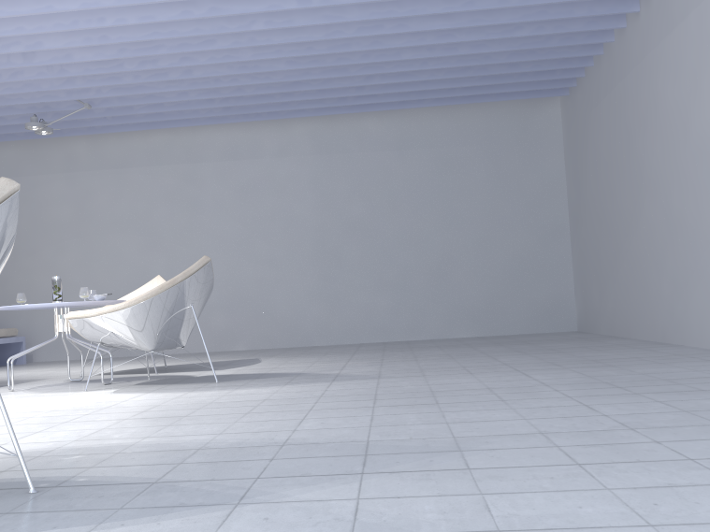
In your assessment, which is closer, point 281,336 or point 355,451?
point 355,451

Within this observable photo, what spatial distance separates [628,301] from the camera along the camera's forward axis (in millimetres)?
7041

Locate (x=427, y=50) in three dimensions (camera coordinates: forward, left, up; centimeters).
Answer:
(702, -60, 181)

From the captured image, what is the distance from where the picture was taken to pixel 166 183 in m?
9.30

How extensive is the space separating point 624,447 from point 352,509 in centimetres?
85

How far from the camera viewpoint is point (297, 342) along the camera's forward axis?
360 inches

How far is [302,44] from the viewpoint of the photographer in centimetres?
671

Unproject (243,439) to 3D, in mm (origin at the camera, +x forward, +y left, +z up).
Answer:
(2580, 349, -545)

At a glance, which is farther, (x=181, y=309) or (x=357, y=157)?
(x=357, y=157)

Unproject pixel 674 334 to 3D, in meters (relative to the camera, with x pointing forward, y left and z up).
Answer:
(5.94, -2.24, -0.48)

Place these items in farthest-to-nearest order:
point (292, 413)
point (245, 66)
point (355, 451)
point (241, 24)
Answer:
point (245, 66), point (241, 24), point (292, 413), point (355, 451)

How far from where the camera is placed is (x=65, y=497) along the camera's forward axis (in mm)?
1852

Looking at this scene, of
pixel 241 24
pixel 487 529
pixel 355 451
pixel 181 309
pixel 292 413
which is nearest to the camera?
pixel 487 529

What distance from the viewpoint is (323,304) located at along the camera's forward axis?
9.16 metres

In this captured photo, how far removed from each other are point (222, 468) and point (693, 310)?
4.29 metres

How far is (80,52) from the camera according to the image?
643 cm

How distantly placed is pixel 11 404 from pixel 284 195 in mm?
5322

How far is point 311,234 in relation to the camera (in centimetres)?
920

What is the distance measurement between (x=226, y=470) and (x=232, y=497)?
319 millimetres

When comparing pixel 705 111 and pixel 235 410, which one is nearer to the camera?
pixel 235 410

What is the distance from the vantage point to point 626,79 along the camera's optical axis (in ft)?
22.0

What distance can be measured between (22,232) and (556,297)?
602 cm

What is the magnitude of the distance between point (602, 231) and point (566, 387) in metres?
4.44
